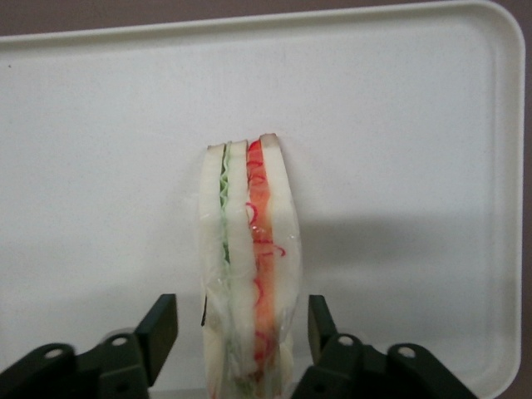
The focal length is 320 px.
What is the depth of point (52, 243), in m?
0.222
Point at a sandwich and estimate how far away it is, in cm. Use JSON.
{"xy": [248, 266], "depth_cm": 15.3}
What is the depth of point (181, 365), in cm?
23.1
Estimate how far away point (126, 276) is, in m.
0.224
